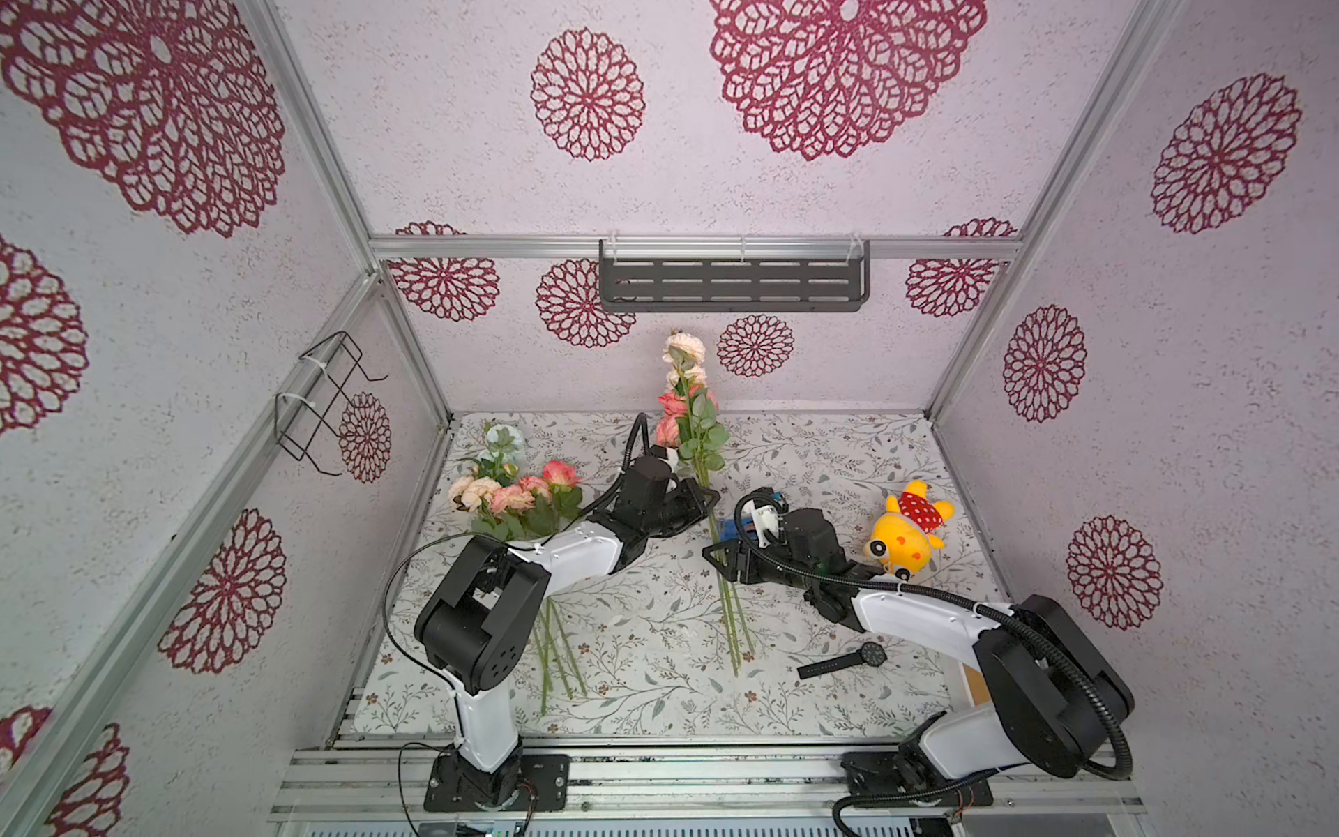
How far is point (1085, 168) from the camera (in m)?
0.831
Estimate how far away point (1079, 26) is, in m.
0.722
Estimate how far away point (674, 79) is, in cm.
76.5
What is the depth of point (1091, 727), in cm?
44.0
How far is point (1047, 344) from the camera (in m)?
0.925
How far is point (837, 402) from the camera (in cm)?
127.7
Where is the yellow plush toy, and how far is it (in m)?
(903, 539), 0.933 m
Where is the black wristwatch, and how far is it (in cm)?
(872, 653), 87.3 cm
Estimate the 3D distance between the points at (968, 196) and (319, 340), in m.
1.108
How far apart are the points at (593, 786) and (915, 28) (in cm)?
117.4
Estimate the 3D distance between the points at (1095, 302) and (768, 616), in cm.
73.2
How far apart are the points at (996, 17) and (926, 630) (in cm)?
82.6
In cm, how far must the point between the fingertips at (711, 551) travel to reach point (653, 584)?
15.7
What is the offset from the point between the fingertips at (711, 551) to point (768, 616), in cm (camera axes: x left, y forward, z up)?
-10.5, 5.2, -12.4
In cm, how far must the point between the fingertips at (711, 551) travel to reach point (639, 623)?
18.9
